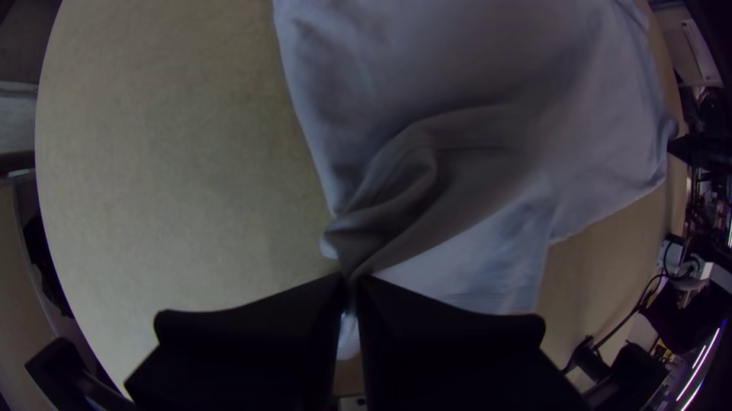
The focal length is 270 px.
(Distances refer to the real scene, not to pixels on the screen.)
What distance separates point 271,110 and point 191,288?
0.416 feet

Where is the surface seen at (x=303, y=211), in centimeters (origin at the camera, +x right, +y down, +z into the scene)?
(-2.6, 0.1, 14.7)

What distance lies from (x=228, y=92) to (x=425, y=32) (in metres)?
0.122

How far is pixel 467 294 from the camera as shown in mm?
153

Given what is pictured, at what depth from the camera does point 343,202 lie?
5.47 inches

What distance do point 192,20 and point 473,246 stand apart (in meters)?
0.234

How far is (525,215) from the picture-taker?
146mm

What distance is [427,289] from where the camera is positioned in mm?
148

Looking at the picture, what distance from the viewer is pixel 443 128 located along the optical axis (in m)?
0.131

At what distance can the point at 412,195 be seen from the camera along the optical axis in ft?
0.409

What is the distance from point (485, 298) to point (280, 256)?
136 mm

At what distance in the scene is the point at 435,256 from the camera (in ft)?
0.464

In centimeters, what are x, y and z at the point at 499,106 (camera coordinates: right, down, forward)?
(9.6, -6.6, 13.9)

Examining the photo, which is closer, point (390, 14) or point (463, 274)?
point (390, 14)

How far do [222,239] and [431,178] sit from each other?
0.123m

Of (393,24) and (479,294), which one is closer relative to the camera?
(393,24)

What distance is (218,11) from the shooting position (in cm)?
11.9

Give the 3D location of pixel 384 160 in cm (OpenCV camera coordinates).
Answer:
(1.8, -2.4, 13.1)

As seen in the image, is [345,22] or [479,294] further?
[479,294]

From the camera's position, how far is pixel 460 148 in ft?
0.446

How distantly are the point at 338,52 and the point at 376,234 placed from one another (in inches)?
3.86
